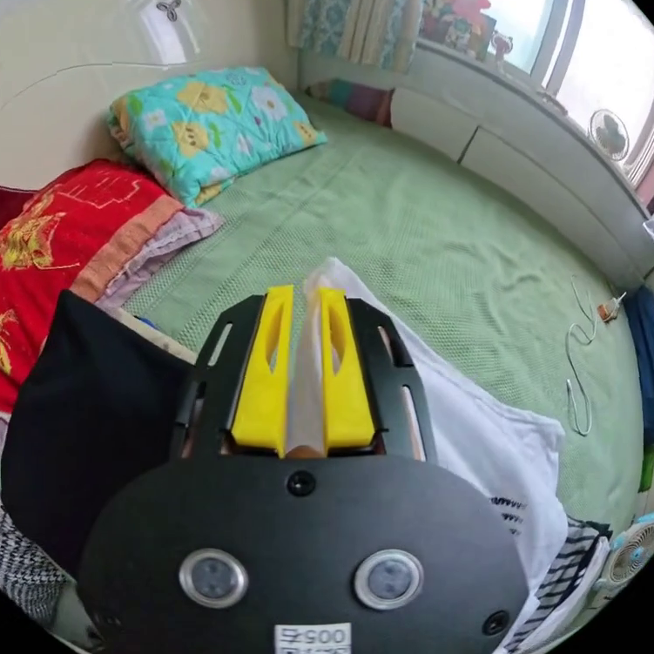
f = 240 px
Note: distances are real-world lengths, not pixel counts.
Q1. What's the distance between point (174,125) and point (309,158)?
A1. About 34.4cm

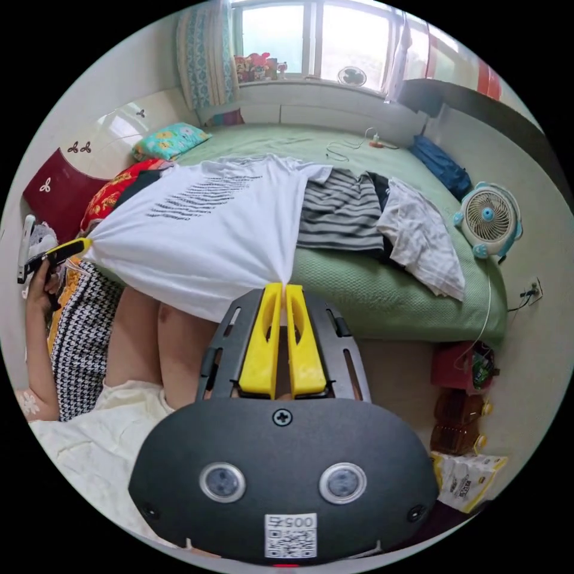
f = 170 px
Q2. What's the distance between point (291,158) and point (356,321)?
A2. About 62.8cm

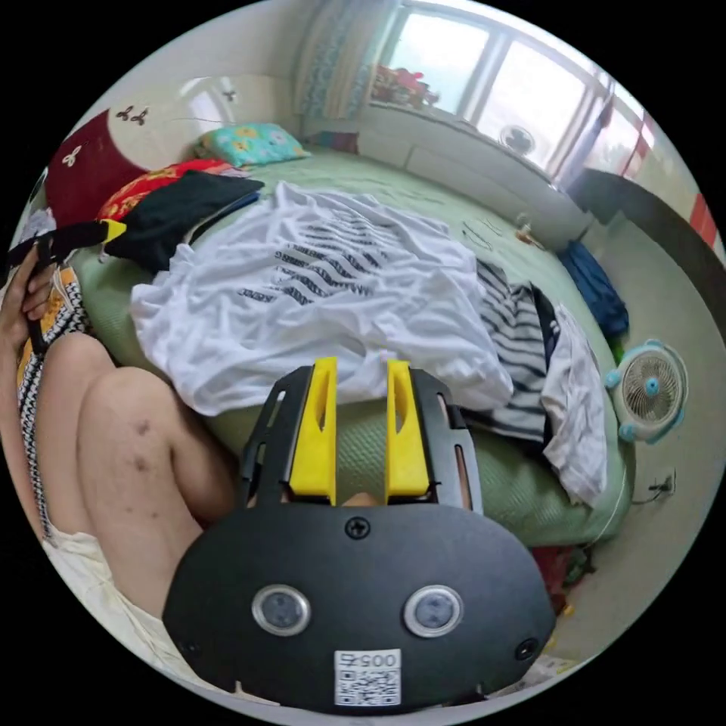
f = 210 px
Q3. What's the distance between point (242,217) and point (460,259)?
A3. About 43.3cm

